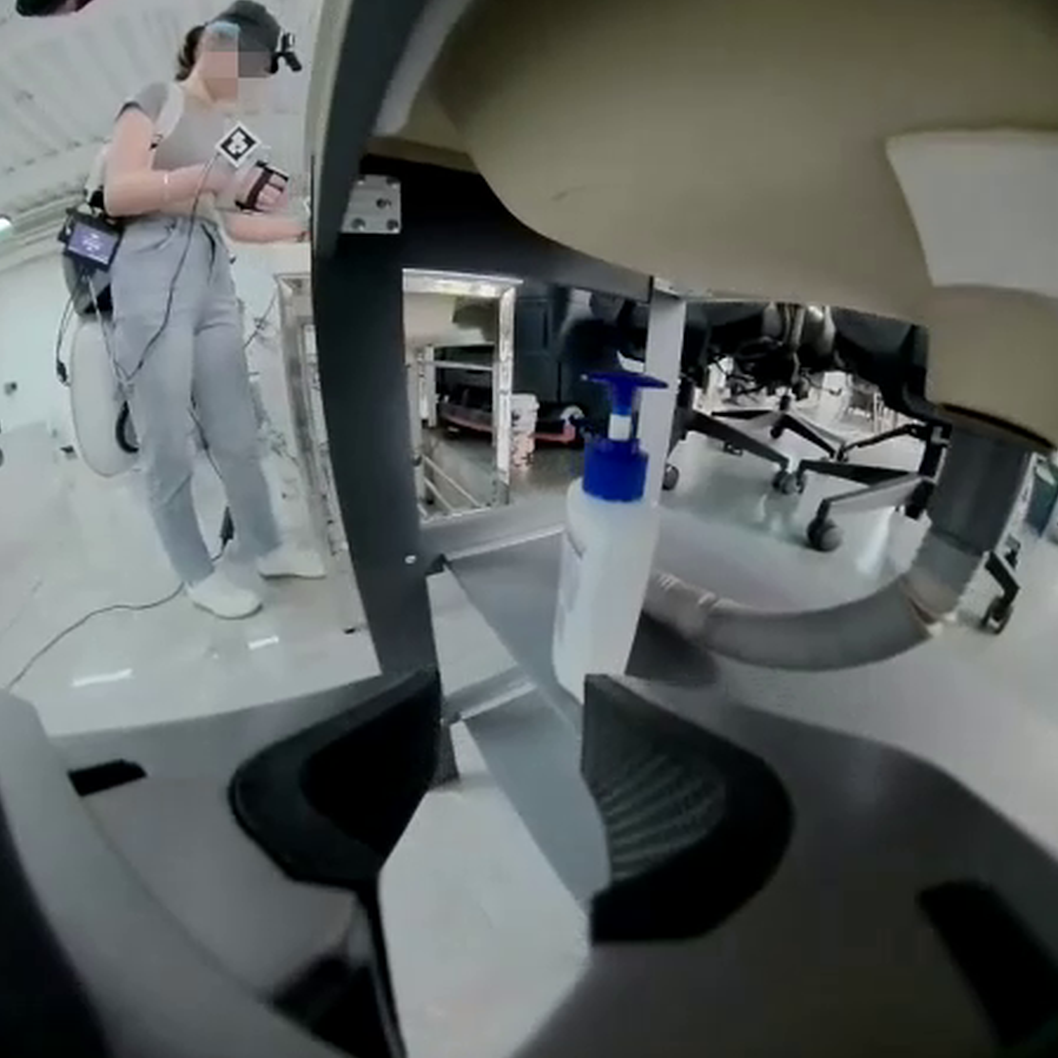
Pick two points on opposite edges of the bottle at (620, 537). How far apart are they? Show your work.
Real size: about 4.1 cm
Edge pixels: (563, 532), (654, 541)
Size in pixels = sqrt((654 - 563)^2 + (541 - 532)^2) = 91 px
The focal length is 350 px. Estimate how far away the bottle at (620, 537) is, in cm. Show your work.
Depth = focal length * real size / size in pixels = 350 * 4.1 / 91 = 15.8 cm
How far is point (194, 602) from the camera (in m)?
0.777
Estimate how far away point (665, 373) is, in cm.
38.5
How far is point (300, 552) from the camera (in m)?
0.950
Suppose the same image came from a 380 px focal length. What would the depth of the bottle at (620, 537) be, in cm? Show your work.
Depth = focal length * real size / size in pixels = 380 * 4.1 / 91 = 17.1 cm
